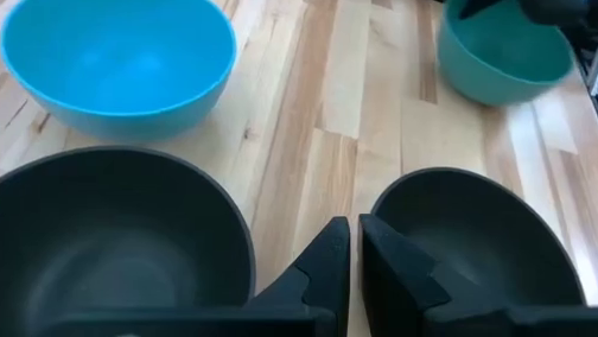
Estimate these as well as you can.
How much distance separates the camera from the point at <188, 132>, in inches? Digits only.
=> 13.0
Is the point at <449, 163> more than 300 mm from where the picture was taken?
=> Yes
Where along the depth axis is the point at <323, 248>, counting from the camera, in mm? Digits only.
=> 82
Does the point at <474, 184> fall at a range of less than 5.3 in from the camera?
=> No
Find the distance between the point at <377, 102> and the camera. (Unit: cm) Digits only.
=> 40.1
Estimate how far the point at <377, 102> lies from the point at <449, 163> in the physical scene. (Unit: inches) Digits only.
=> 3.8
